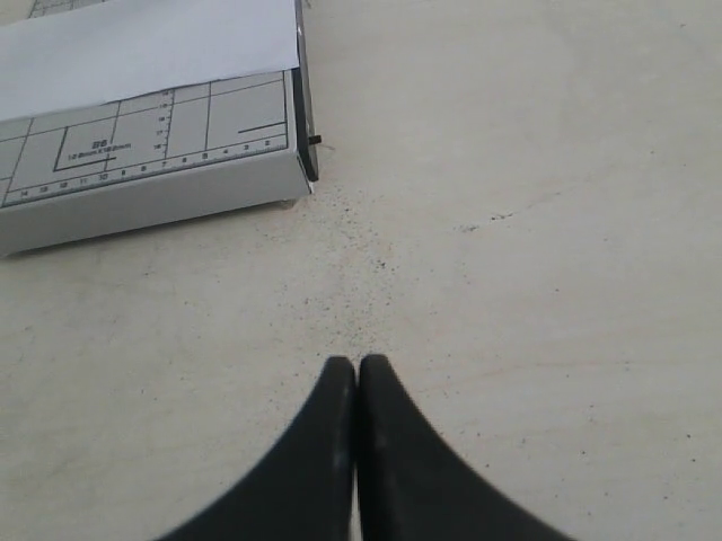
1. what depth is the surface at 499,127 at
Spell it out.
Twenty-nine centimetres.
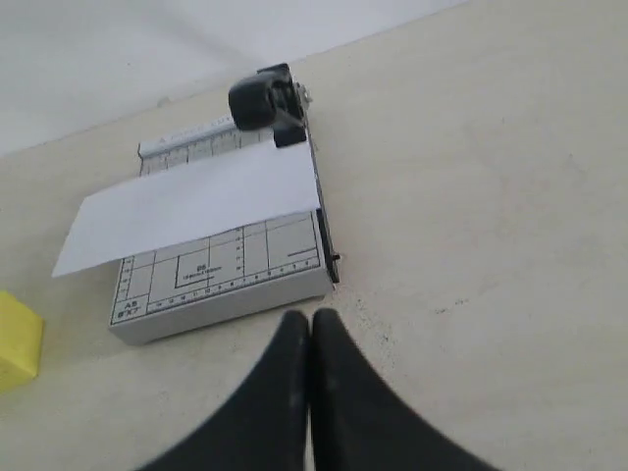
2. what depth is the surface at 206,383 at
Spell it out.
Thirty-six centimetres.
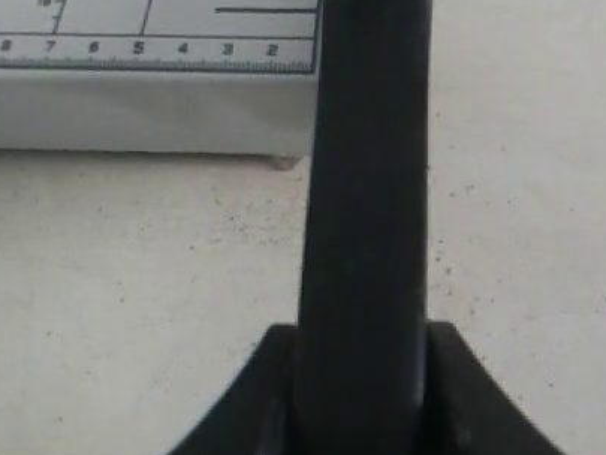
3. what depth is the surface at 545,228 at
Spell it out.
Eighteen centimetres.
